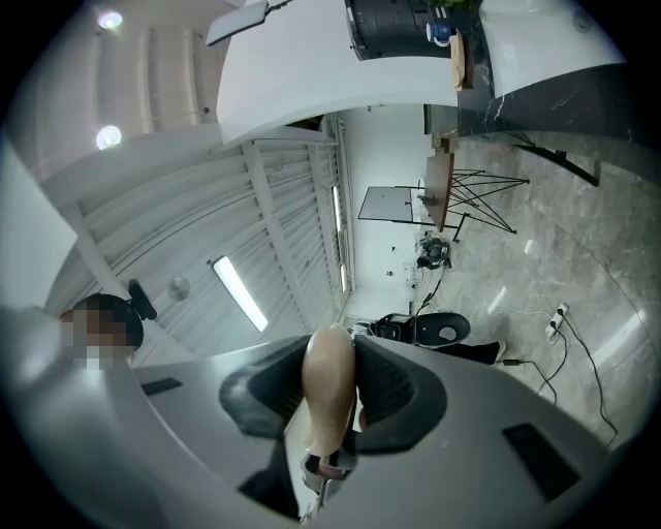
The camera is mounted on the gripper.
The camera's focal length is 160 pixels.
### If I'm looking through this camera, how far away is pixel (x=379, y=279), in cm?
620.0 centimeters.

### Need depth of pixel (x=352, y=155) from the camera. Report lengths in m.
4.126 meters.

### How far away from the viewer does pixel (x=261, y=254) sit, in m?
2.298 meters.

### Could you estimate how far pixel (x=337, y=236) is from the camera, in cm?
486.7 centimeters.

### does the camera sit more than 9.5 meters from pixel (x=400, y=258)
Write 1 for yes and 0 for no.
0

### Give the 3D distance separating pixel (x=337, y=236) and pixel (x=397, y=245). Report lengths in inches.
83.7 inches.

